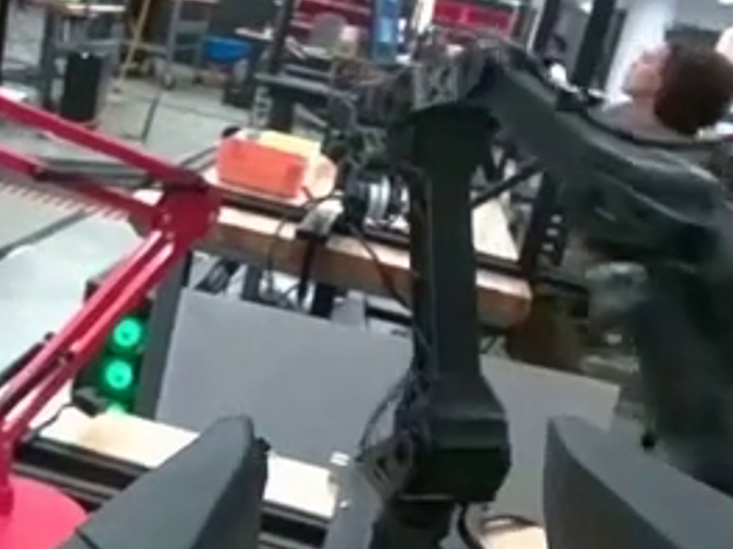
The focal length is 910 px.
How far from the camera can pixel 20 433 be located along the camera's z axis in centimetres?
61.7

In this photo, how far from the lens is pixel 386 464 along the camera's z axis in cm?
68.2

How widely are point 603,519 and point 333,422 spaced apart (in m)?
1.62

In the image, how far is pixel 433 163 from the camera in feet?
2.22

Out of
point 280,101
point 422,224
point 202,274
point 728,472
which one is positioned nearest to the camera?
point 728,472

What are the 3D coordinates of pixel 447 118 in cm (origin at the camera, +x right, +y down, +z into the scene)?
(6.0, -11.6, 68.4)

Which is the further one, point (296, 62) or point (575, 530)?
point (296, 62)

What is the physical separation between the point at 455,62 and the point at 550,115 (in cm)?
12.0

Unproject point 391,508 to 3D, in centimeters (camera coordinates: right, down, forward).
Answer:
(1.8, 17.7, 67.9)

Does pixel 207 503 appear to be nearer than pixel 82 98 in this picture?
Yes

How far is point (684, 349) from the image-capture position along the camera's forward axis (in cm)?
46.0

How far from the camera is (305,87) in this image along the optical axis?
326.1cm

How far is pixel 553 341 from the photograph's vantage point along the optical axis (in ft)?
6.10

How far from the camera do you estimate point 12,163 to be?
0.54 m

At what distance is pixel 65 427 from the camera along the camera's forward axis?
79.7 cm

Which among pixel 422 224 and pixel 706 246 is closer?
pixel 706 246

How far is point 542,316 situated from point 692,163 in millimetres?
1351

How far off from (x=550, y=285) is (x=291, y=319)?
0.53m

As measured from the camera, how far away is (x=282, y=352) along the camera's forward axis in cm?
168.2

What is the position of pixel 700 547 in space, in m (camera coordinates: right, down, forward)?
(0.027, 0.022, 0.073)

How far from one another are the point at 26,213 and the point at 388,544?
14.106ft

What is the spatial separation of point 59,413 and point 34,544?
0.23 metres

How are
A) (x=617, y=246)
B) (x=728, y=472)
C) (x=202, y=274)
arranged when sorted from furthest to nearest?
1. (x=202, y=274)
2. (x=617, y=246)
3. (x=728, y=472)
